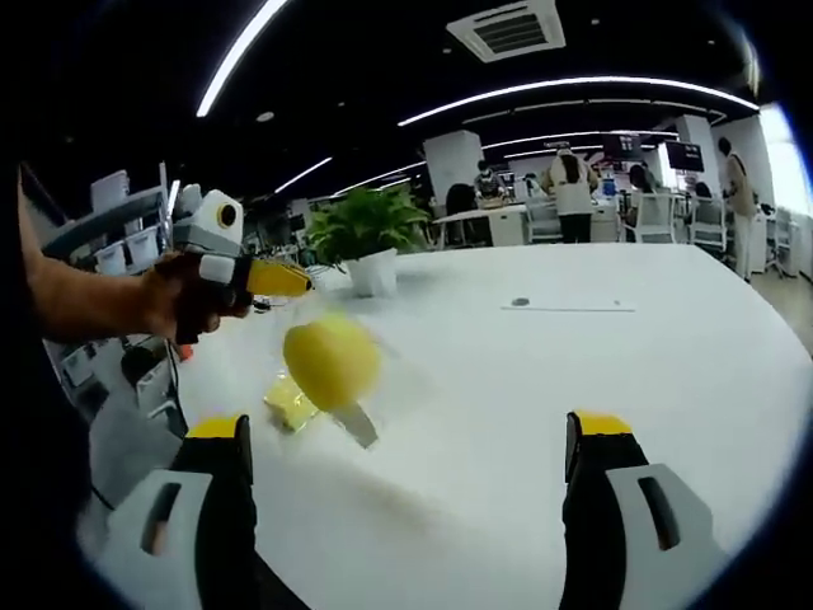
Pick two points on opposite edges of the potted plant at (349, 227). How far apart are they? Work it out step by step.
Physical span ~ 25.9 cm
Opposite edges: (319, 212), (397, 251)
Span in the image = sqrt((397 - 319)**2 + (251 - 212)**2) = 87 px
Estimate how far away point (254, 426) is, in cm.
33.1
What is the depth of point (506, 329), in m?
0.452
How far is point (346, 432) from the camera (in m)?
0.302
